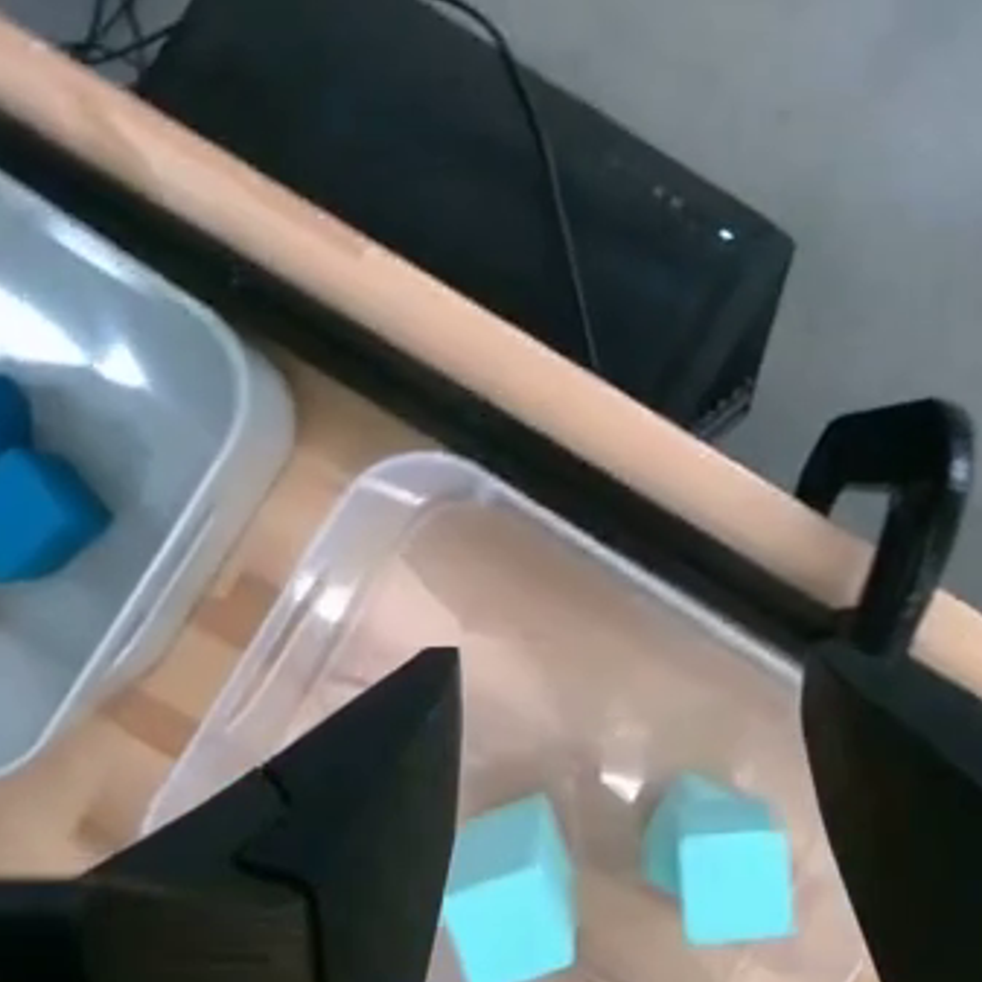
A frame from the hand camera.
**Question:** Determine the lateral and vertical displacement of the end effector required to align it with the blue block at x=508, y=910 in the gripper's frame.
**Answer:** The gripper should go 0.9 inches left and 5.3 inches down.

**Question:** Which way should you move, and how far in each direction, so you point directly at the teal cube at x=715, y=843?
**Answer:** Shift it 1.3 inches right and 4.6 inches down.

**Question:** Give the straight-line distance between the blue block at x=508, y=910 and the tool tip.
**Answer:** About 6.9 inches from the blue block at x=508, y=910.

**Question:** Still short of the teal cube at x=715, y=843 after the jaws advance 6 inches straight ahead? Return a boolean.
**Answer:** false

